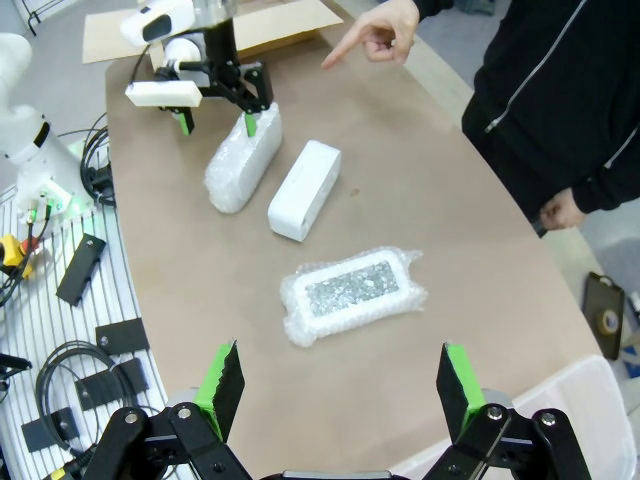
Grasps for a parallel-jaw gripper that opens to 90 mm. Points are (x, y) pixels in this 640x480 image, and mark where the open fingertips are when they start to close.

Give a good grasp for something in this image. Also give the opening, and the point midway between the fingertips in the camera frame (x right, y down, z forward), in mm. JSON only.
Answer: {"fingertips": [[282, 173], [338, 198]], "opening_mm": 88, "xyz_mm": [-14, -85, 497]}

